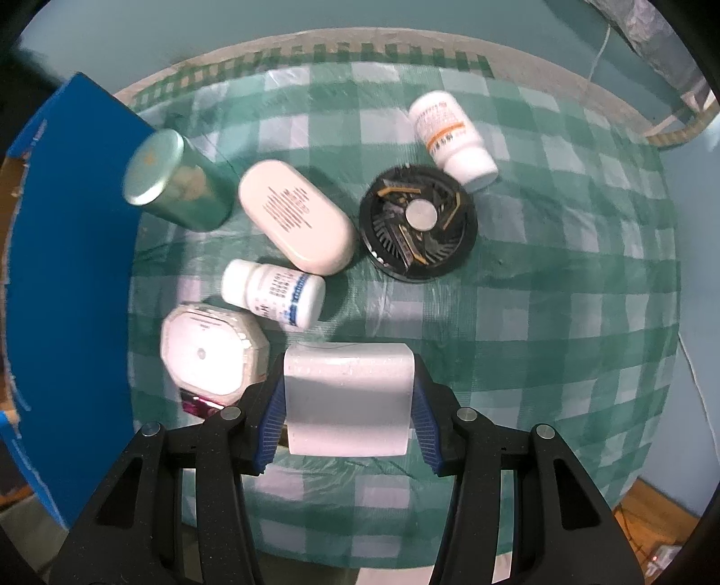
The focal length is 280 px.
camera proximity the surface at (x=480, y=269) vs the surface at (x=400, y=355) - The surface at (x=400, y=355).
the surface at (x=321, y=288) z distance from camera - 5.3in.
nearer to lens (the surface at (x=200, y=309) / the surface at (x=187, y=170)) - The surface at (x=187, y=170).
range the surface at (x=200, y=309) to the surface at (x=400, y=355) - 4.3in.
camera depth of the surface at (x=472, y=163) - 4.8in.
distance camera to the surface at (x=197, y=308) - 5.5in.
